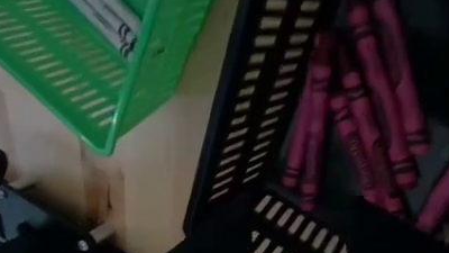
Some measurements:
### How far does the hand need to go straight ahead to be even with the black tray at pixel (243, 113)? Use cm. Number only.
4.2

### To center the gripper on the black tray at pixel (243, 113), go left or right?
left

